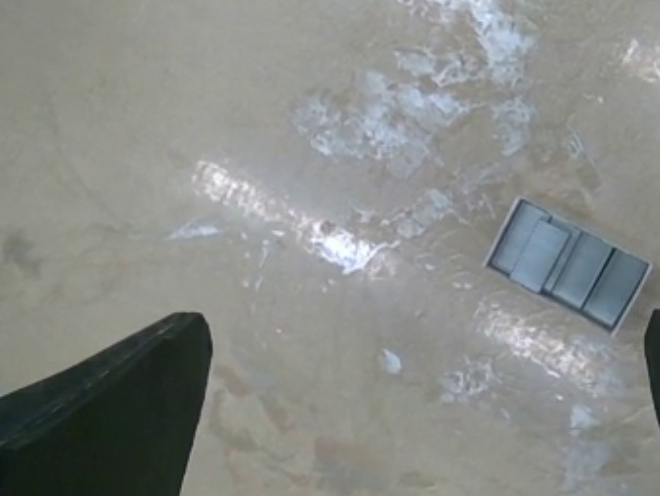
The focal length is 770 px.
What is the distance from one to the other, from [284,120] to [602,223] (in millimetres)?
133

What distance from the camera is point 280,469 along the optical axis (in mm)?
332

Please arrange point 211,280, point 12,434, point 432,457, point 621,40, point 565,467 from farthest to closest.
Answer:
point 211,280 → point 432,457 → point 565,467 → point 621,40 → point 12,434

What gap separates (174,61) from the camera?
0.33m

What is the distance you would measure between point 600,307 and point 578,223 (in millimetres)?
33

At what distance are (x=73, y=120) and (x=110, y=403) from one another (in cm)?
27.0

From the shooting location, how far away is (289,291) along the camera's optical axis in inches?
12.70

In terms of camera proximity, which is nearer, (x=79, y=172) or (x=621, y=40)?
(x=621, y=40)

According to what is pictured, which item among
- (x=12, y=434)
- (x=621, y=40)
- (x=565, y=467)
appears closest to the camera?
(x=12, y=434)

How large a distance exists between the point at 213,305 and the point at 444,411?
0.354 ft

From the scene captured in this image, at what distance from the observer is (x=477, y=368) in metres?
0.29

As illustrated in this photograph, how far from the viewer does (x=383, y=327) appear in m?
0.31

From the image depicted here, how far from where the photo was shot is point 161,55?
335mm

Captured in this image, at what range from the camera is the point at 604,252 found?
0.26 metres

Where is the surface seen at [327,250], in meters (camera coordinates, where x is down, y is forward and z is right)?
(0.001, 0.315, -0.001)

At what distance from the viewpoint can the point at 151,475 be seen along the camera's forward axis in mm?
125

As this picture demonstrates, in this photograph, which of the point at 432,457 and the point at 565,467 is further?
the point at 432,457

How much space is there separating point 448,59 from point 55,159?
0.18 m

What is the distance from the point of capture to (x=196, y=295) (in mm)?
340

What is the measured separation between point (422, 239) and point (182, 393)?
0.566 ft

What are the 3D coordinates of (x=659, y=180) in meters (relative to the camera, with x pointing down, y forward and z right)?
(-0.024, 0.262, 0.117)

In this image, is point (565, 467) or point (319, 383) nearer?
point (565, 467)

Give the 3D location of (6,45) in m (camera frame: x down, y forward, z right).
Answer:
(-0.091, 0.365, -0.145)
